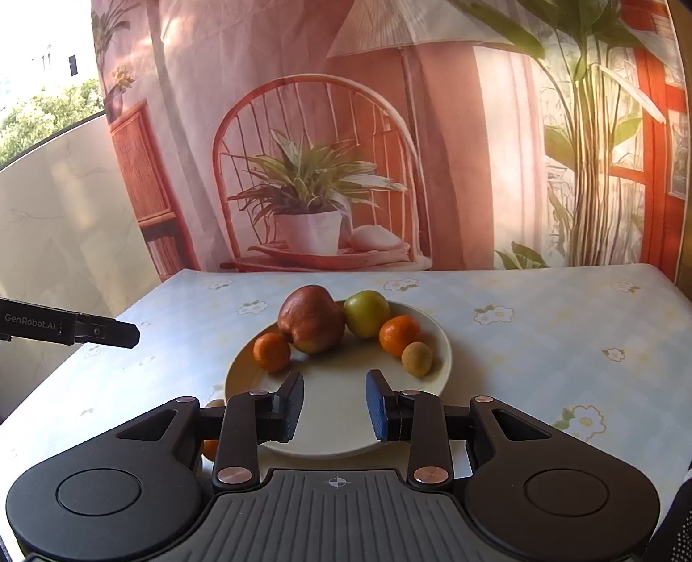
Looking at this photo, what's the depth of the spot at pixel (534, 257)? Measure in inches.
19.9 inches.
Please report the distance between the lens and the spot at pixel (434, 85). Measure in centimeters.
42.4 centimeters.
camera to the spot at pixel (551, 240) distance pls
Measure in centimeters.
47.9 centimeters.
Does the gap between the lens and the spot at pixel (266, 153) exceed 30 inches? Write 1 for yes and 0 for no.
0
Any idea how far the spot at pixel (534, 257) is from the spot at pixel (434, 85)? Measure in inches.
12.7 inches.
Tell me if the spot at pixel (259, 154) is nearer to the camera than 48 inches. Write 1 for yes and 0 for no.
1
